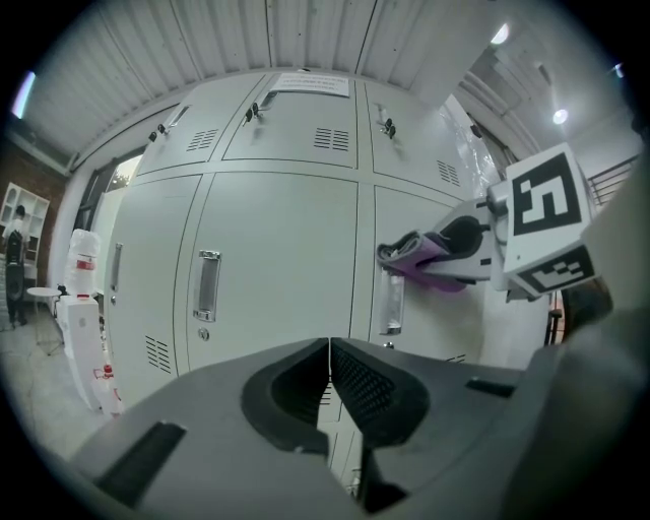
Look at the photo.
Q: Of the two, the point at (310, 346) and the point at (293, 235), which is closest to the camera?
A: point at (310, 346)
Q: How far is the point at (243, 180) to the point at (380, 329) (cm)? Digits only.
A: 33.5
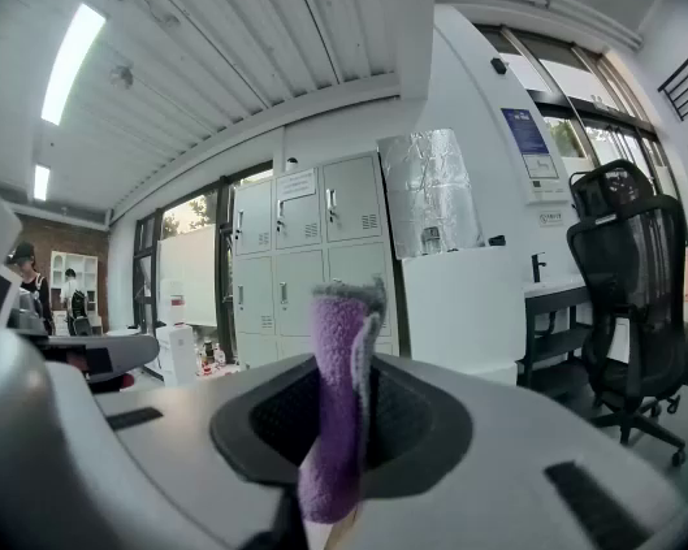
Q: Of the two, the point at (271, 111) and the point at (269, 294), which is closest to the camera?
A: point at (269, 294)
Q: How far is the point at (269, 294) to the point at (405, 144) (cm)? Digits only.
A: 108.7
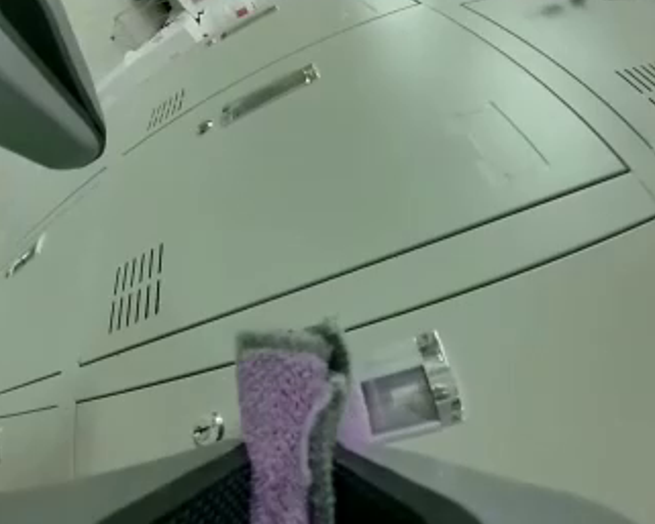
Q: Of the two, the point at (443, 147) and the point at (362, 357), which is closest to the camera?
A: point at (362, 357)
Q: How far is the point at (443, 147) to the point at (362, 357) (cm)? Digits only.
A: 13.9
